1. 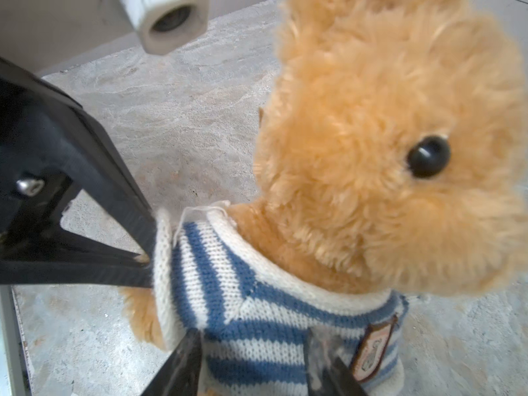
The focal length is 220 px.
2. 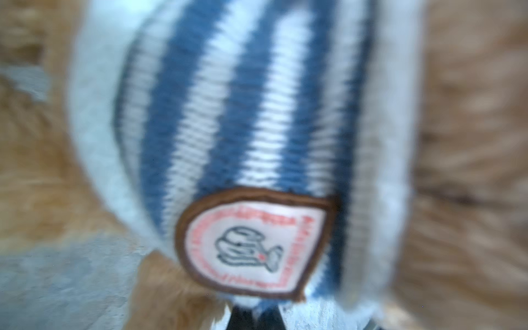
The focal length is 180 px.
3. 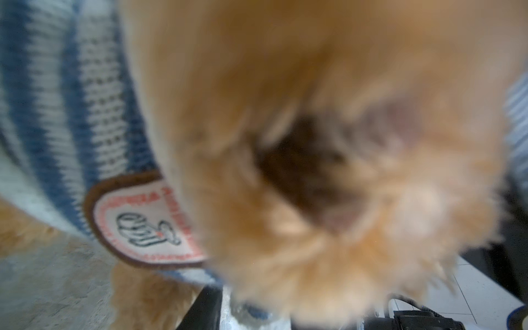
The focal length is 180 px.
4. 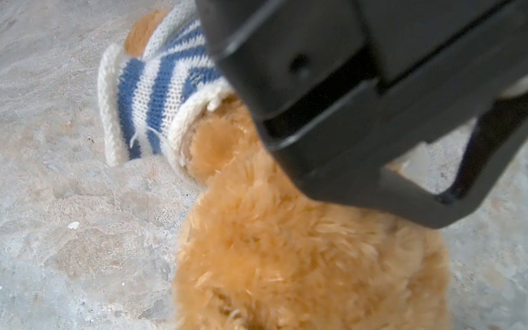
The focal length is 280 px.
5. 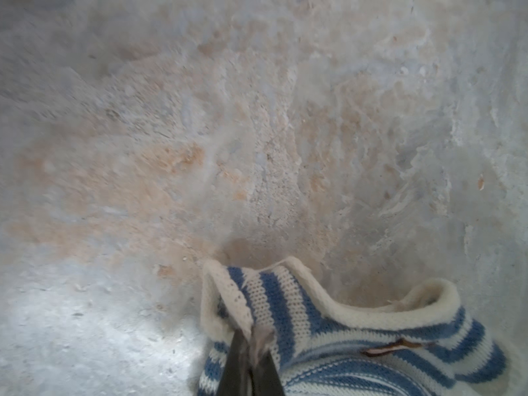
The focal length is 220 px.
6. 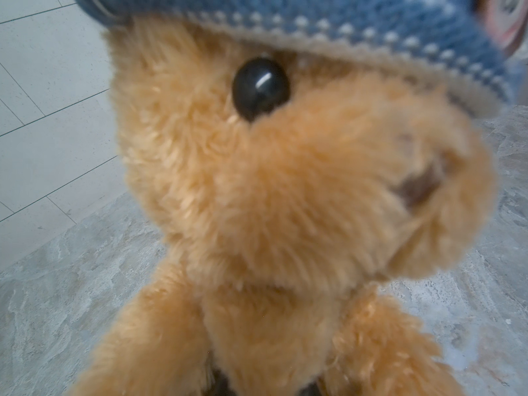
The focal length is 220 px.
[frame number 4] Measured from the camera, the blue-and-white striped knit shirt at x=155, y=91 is 10.4 cm away.
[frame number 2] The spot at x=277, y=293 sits 5.8 cm from the camera.
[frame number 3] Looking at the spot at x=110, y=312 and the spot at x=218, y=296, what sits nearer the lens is the spot at x=218, y=296.
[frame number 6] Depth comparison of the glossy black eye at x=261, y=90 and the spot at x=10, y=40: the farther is the spot at x=10, y=40.
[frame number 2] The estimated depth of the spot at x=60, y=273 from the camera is 12.0 cm.
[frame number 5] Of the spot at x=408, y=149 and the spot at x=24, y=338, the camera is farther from the spot at x=408, y=149.
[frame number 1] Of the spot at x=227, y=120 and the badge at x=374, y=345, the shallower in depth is the badge at x=374, y=345.
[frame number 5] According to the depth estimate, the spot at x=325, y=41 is 15.5 cm from the camera.
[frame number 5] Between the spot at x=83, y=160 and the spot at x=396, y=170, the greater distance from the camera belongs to the spot at x=396, y=170.
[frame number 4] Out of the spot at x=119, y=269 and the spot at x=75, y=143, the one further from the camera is the spot at x=75, y=143.
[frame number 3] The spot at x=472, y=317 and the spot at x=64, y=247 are 85.4 cm apart.
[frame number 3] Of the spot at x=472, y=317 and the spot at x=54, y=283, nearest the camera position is the spot at x=54, y=283.
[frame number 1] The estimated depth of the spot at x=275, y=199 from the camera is 8.7 cm.
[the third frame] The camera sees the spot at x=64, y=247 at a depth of 13.6 cm.
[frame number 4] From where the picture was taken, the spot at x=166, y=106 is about 10.1 cm away.
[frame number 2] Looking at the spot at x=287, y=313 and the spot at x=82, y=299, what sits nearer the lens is the spot at x=82, y=299.
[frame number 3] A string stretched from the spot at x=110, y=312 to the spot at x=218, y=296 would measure 11.7 cm.
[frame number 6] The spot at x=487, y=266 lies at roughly 24.1 cm from the camera.
